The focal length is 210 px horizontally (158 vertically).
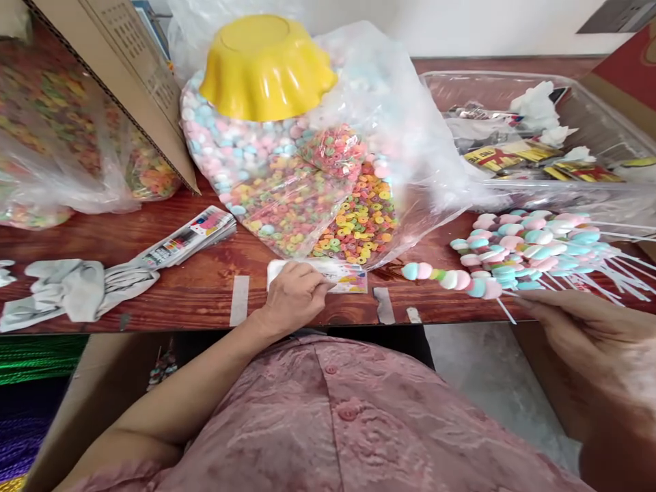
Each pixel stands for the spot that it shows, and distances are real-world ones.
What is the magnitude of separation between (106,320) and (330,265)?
1.226ft

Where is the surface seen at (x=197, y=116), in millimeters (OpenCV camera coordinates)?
(-251, -327, 388)

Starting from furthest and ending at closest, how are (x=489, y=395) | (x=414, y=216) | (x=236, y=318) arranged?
(x=489, y=395)
(x=414, y=216)
(x=236, y=318)

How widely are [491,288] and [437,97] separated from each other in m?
0.610

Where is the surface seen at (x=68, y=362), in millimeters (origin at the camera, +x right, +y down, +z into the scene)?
(-864, 514, 607)

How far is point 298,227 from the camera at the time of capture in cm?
37.7

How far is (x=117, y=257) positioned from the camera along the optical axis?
1.120 feet

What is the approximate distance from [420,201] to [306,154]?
0.714 ft

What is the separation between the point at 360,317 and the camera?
0.337 m

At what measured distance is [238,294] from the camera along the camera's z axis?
13.07 inches

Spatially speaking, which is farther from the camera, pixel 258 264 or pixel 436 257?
pixel 436 257

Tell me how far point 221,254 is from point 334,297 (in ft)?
0.720

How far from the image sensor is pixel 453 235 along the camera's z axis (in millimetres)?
438

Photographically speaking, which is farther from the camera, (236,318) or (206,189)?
(206,189)

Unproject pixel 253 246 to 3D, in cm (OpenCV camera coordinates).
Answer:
(-13.7, 0.2, 37.9)

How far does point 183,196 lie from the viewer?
1.405ft

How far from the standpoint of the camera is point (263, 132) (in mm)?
426

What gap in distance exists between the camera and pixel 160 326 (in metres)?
0.295

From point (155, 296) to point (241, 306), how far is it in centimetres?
14.3

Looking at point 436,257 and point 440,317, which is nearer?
point 440,317

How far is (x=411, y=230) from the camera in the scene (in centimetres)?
35.5

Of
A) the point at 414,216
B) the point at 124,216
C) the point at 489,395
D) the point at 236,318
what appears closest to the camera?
the point at 236,318

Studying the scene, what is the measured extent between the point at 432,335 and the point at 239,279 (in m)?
0.912
